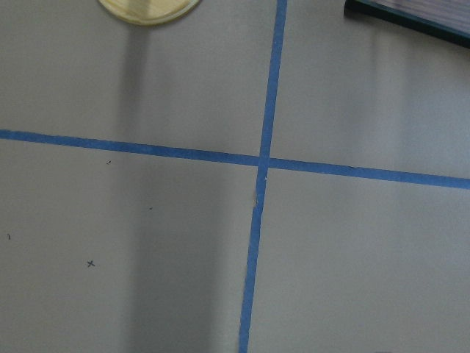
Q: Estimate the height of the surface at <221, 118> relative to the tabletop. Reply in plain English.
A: Its height is 0.0 centimetres.
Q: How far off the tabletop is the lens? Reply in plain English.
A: It's 34.4 centimetres up.
